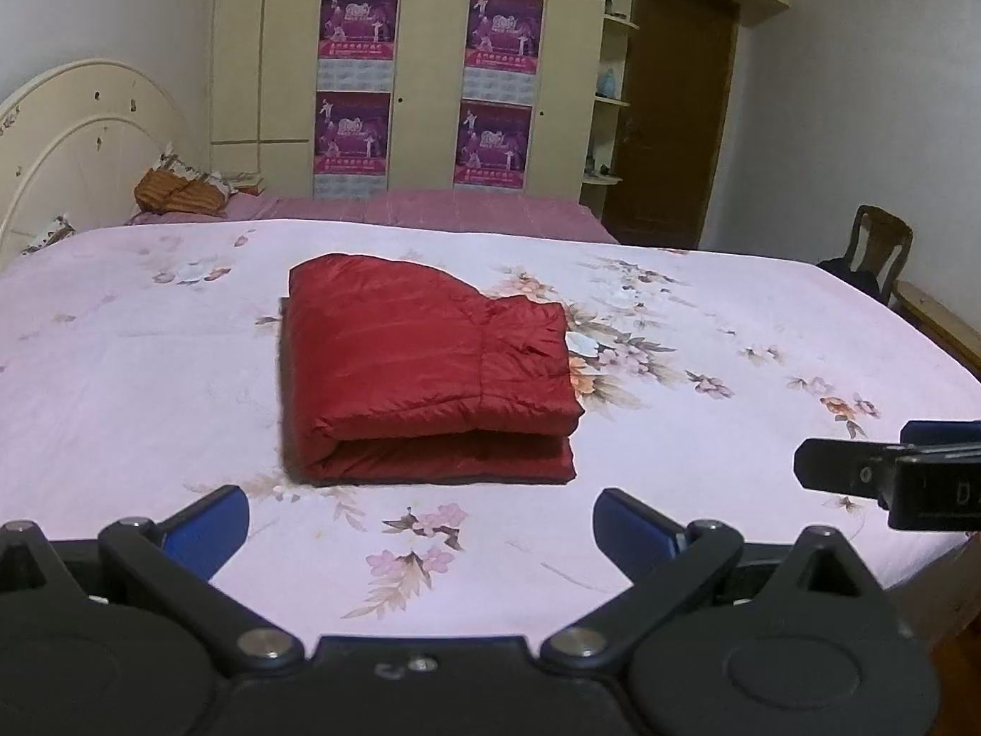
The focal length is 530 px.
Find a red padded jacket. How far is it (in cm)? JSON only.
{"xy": [424, 366], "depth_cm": 40.5}
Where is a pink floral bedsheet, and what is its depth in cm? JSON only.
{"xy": [80, 380], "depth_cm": 44.2}
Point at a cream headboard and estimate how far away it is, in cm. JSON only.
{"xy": [59, 168], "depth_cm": 118.6}
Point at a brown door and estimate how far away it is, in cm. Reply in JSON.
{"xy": [671, 117], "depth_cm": 310.9}
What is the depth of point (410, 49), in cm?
243.1
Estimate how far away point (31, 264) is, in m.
0.697
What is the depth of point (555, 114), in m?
2.657
